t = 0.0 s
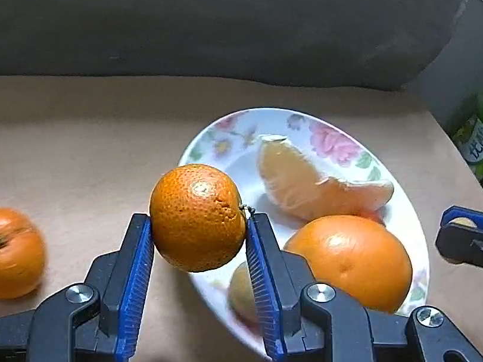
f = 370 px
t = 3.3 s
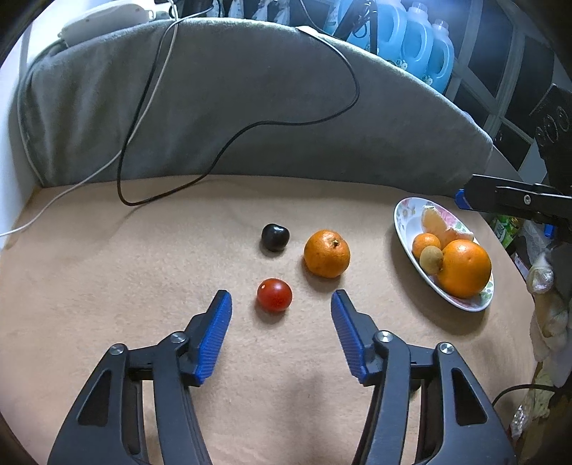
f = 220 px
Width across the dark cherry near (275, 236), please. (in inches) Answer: 1.0 in.
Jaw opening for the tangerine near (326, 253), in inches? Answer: 1.6 in.
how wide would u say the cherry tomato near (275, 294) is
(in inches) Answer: 1.0 in.
